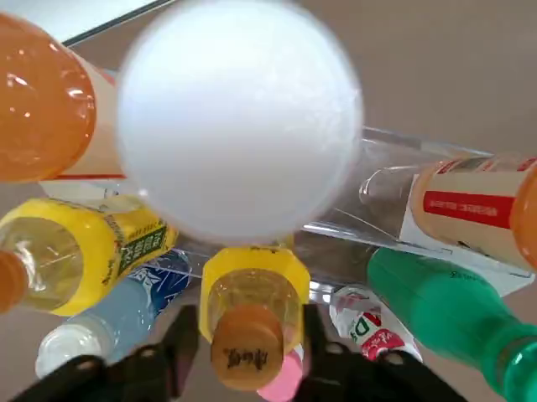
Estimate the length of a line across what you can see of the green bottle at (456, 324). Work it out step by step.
Real size ≈ 5.9 cm
Edge pixels: (438, 353), (486, 281)
Apparent size = √((486 − 438)² + (353 − 281)²) = 87 px
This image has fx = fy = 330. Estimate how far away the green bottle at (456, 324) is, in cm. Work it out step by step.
Depth = focal length × real size ÷ apparent size = 330 × 5.9 ÷ 87 = 22.4 cm
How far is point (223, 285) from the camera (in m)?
0.157
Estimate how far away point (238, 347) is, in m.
0.122
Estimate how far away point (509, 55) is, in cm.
42.1
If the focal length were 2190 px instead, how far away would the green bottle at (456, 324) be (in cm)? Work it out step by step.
Depth = focal length × real size ÷ apparent size = 2190 × 5.9 ÷ 87 = 148.5 cm
